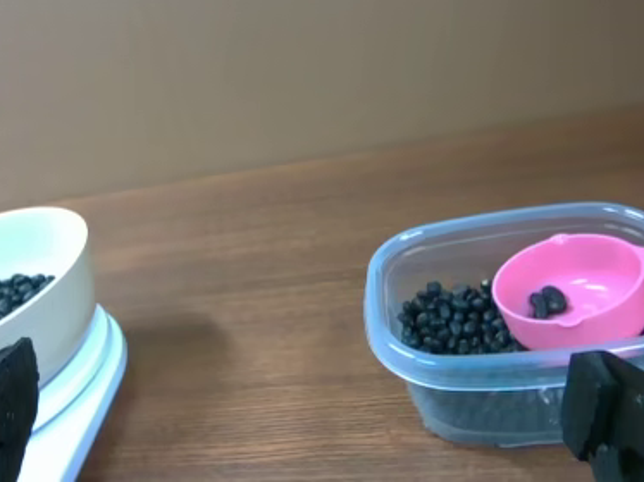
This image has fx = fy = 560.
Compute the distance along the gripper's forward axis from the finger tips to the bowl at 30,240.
27.8 centimeters

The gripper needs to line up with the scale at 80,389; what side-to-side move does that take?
13.8 centimeters left

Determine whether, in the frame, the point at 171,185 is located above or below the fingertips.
Above

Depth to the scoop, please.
30.1 centimeters

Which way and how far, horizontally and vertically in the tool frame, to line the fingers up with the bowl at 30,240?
20.8 centimeters left; 14.5 centimeters down

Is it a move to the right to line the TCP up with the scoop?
Yes

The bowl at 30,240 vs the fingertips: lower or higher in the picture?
Higher

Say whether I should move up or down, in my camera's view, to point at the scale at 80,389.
Down

